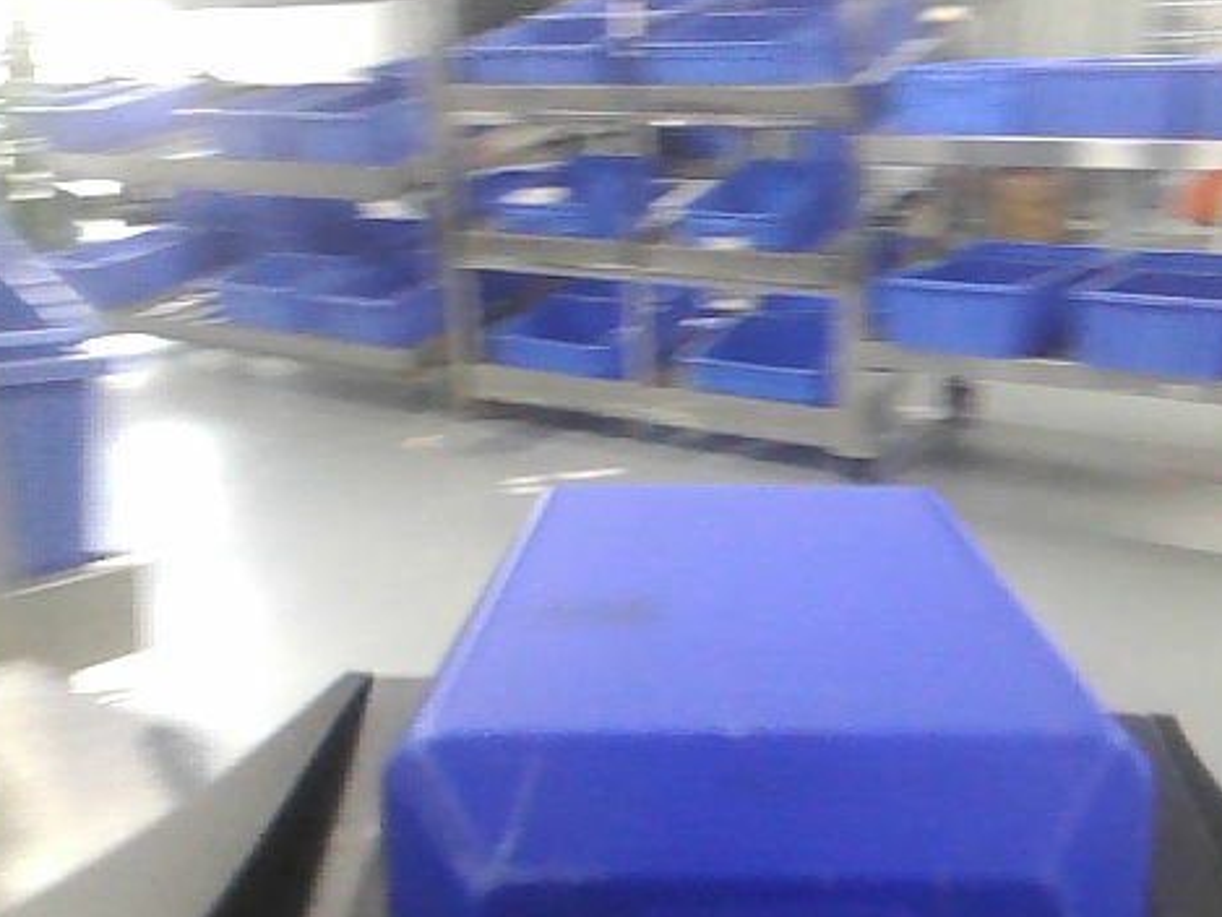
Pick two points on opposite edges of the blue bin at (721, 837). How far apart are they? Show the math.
Physical span ≈ 4.7 cm
Edge pixels: (386, 837), (1147, 837)
Apparent span = 1147 - 386 = 761 px
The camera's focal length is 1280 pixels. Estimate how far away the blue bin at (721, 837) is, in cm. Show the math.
Depth = focal length · physical span / apparent span = 1280 · 4.7 / 761 = 7.9 cm
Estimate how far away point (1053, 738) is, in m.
0.080
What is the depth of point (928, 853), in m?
0.075
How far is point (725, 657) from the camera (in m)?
0.090
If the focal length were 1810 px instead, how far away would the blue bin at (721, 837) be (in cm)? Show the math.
Depth = focal length · physical span / apparent span = 1810 · 4.7 / 761 = 11.2 cm
